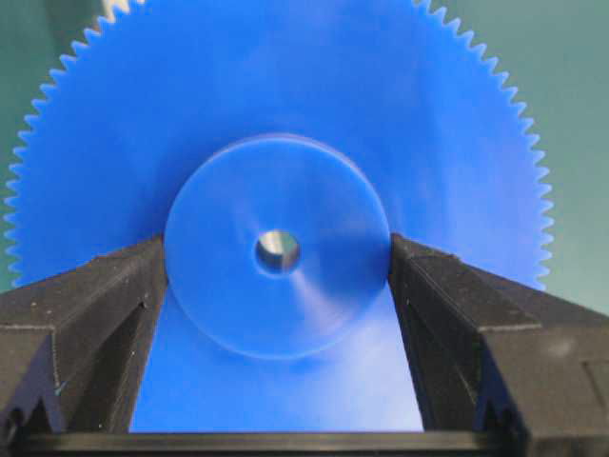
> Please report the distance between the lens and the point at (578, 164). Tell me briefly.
The depth of the point at (578, 164) is 13.6 in.
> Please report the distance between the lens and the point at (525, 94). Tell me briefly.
The depth of the point at (525, 94) is 13.7 in.
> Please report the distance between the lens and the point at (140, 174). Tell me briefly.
The depth of the point at (140, 174) is 6.4 in.
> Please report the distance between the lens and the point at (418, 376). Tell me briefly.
The depth of the point at (418, 376) is 5.3 in.
